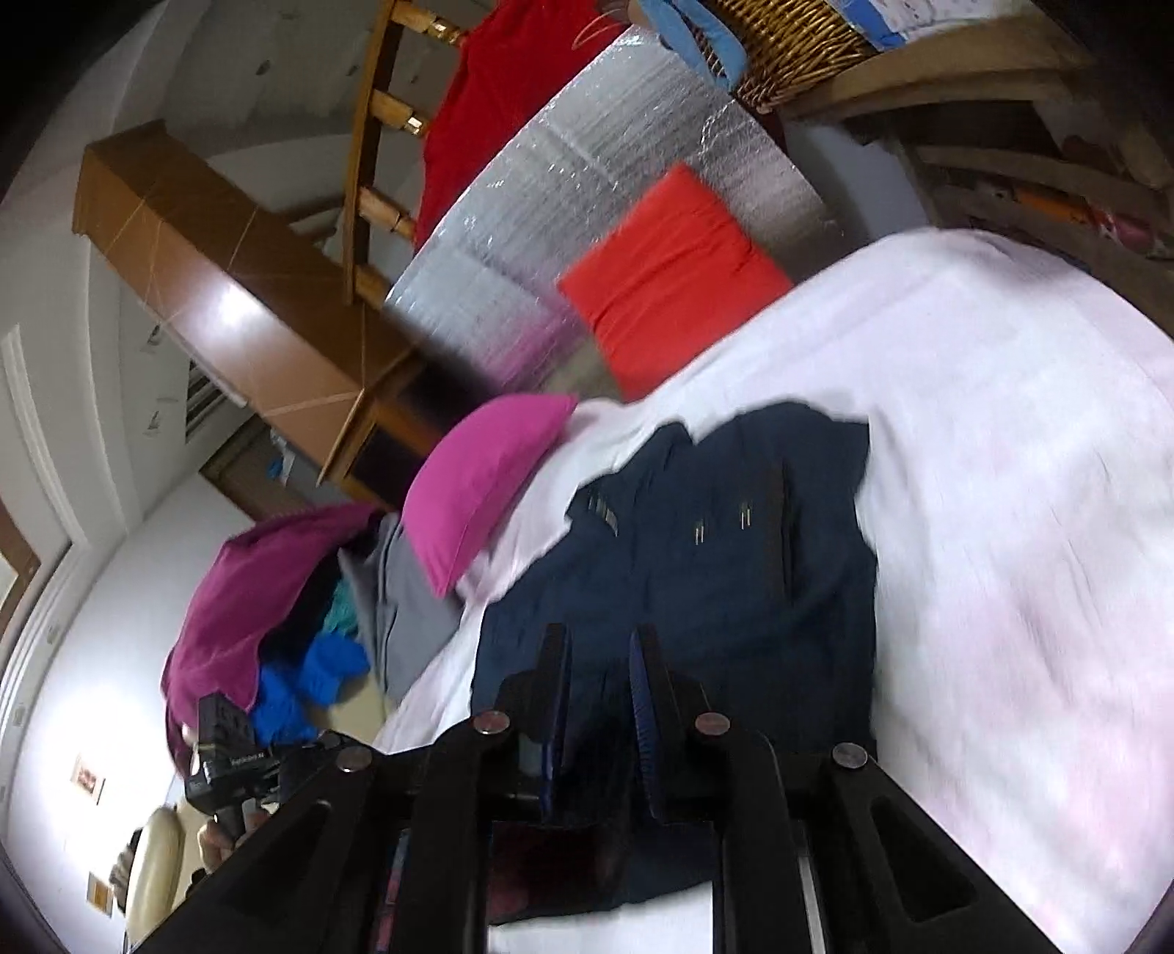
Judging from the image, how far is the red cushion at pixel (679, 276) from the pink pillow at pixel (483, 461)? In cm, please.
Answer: They're about 49.2 centimetres apart.
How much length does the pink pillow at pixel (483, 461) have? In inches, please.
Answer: 13.5 inches, roughly.
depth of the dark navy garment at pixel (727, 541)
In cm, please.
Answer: Around 31.5 centimetres.
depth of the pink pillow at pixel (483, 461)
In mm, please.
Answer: Somewhere near 713 millimetres.
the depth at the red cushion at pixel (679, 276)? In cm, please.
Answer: About 74.3 centimetres from the camera.
